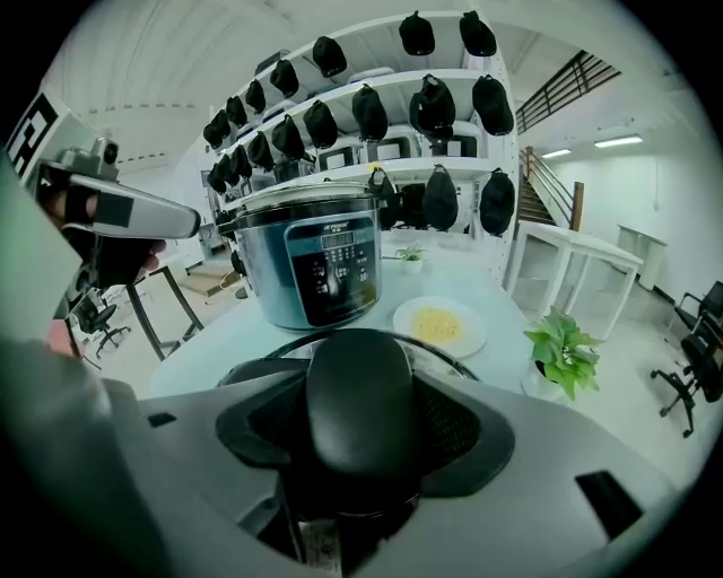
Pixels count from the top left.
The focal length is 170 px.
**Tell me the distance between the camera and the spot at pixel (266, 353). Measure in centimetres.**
The spot at pixel (266, 353) has a depth from the camera of 23.3 cm.

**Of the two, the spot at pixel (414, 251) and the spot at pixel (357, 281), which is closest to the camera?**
Between the spot at pixel (414, 251) and the spot at pixel (357, 281), the one closer to the camera is the spot at pixel (357, 281).

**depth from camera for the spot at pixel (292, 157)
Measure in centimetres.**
Seen from the camera, the spot at pixel (292, 157) lies at a depth of 75.9 cm.

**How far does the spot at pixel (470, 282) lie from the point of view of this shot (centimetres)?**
From where the picture was taken, the spot at pixel (470, 282) is about 37.6 cm away.

